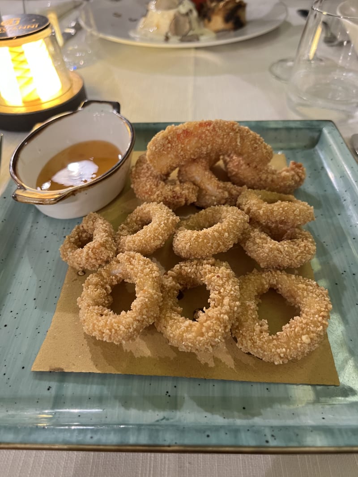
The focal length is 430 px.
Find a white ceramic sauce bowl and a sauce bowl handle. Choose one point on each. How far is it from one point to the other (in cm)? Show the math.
White ceramic sauce bowl: at (64, 138), depth ≈ 34.3 cm
Sauce bowl handle: at (37, 196), depth ≈ 27.8 cm
Difference across the image ≈ 5.3 cm
Depth difference = 34.3 - 27.8 = 6.5 cm
Total distance = sqrt(difference across the image^2 + depth difference^2) = sqrt(5.3^2 + 6.5^2) = 8.4 cm
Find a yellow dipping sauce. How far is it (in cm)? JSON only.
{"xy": [78, 164], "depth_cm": 33.1}
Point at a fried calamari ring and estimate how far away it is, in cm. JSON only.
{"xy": [293, 330], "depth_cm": 24.0}
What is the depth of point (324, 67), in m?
0.443
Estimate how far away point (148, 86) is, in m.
0.474
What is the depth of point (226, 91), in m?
0.459
